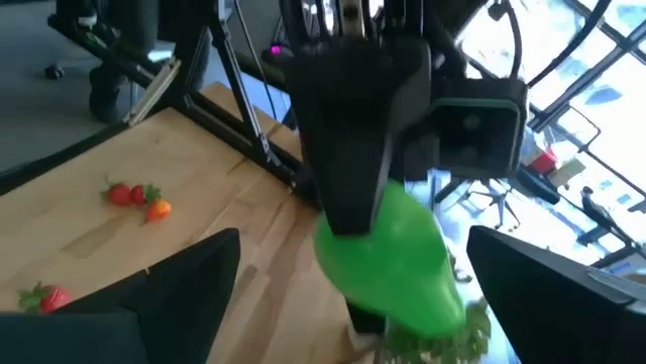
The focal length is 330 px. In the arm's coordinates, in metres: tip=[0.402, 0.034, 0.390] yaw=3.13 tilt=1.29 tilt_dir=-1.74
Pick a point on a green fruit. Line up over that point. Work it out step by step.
Green fruit: at (397, 260)
Where the gripper would land: (360, 237)
Gap right in the picture ≈ 0.008 m
Gap up in the picture ≈ -0.012 m
Picture right, in the arm's axes = (cos(yaw), sin(yaw)) = (cos(3.13), sin(3.13)) = (-1.000, 0.012)
Picture up, in the arm's axes = (-sin(yaw), cos(yaw)) = (-0.012, -1.000)
Move = gap right * picture right + gap up * picture up = 0.008 * (-1.000, 0.012) + (-0.012) * (-0.012, -1.000) = (-0.008, 0.012) m
Goal = tip + move = (0.402, 0.034) + (-0.008, 0.012) = (0.394, 0.046) m
Distance to move = sqrt((-0.008)^2 + 0.012^2) = 0.014 m
Lined up before moving (within 0.02 m)? 0.014 < 0.02, so yes
